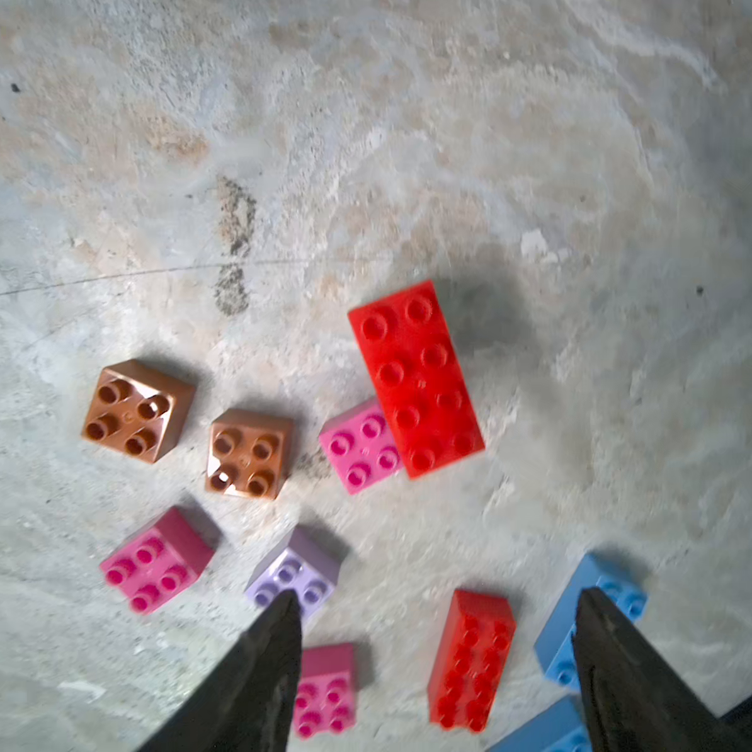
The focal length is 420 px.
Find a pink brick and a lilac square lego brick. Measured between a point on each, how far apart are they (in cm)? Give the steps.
Pink brick: pixel (157, 564), depth ≈ 19.4 cm
Lilac square lego brick: pixel (300, 569), depth ≈ 20.3 cm
Gap across the image ≈ 6.3 cm
Depth gap = 20.3 - 19.4 = 0.9 cm
Total distance = √(gap across the image² + depth gap²) = √(6.3² + 0.9²) = 6.4 cm
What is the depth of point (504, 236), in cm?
20.0
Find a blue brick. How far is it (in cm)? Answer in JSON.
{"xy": [598, 572], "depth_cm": 22.5}
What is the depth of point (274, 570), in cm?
20.1
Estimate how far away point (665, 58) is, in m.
0.193
